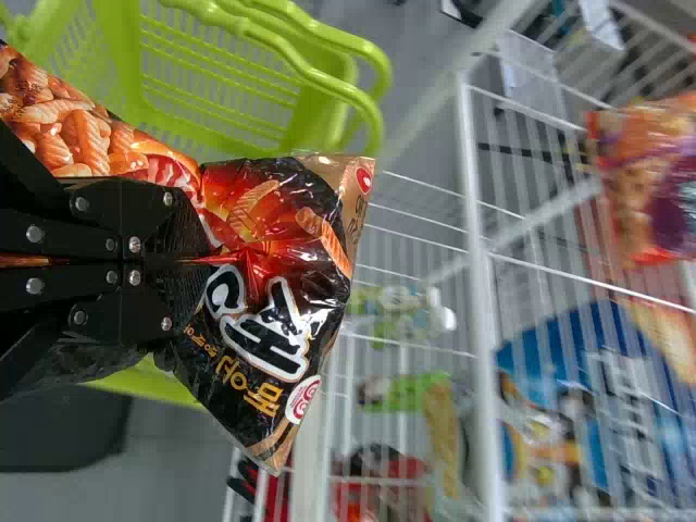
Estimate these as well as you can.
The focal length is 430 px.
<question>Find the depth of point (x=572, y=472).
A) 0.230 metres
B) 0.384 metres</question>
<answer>B</answer>
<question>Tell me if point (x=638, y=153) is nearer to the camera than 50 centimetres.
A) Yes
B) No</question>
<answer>A</answer>
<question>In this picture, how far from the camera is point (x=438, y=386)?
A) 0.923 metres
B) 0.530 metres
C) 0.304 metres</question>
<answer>B</answer>
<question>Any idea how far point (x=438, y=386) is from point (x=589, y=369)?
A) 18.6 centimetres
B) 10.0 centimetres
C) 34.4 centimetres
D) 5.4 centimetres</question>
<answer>A</answer>
